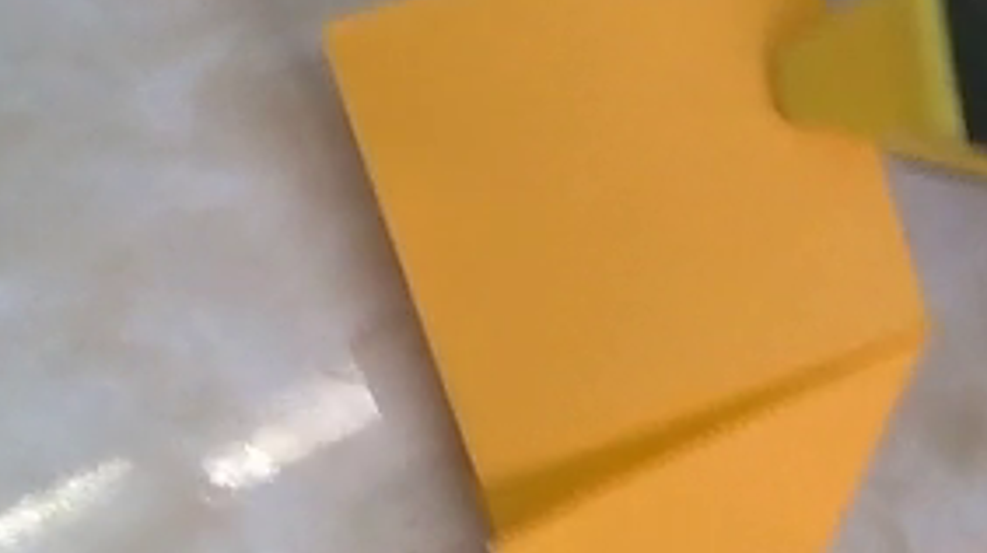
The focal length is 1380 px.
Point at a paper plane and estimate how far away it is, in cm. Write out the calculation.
Pixel: (628, 323)
Edge pixels: (470, 471), (922, 321)
Span in the image = √((922 - 470)² + (471 - 321)²) = 476 px
True span ≈ 8.9 cm
Depth = focal length × true span / span in the image = 1380 × 8.9 / 476 = 25.8 cm
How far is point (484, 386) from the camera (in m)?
0.249
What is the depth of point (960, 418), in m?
0.362
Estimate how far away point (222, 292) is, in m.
0.268
